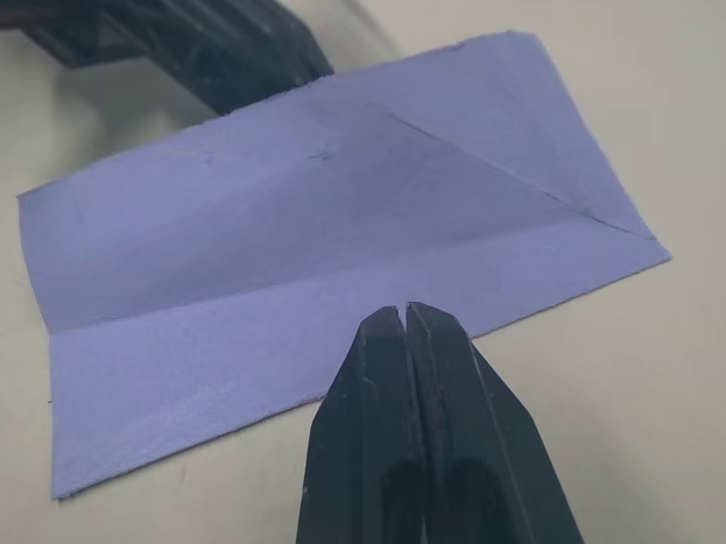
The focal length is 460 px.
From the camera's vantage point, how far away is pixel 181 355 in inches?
4.03

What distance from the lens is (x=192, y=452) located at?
95mm

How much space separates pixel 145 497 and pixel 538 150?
0.420 feet

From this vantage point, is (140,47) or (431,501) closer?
(431,501)

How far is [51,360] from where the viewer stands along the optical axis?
0.10m

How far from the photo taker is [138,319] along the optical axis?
107 millimetres

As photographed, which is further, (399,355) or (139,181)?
(139,181)

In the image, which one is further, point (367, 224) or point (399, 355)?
point (367, 224)

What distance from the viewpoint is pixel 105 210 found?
11.3 cm

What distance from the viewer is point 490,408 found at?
0.07 m

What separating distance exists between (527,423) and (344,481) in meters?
0.03

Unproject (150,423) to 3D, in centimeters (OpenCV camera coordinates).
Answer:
(-4.5, 3.2, 9.6)

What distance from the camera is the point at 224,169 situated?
0.11 metres

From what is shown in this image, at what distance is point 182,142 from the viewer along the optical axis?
11.7 centimetres

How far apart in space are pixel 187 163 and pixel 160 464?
71 millimetres

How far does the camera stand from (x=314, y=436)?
64mm

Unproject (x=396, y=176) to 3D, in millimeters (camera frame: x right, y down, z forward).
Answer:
(9, -25, 118)

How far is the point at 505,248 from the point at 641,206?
45 mm

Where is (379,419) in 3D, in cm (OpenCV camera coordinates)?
(0.2, 2.0, 6.1)

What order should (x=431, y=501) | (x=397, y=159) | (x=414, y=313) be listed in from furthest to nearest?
(x=397, y=159) → (x=414, y=313) → (x=431, y=501)

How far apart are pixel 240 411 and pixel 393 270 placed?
48mm

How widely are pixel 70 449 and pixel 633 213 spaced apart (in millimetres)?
150

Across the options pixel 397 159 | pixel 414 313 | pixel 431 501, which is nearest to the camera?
pixel 431 501
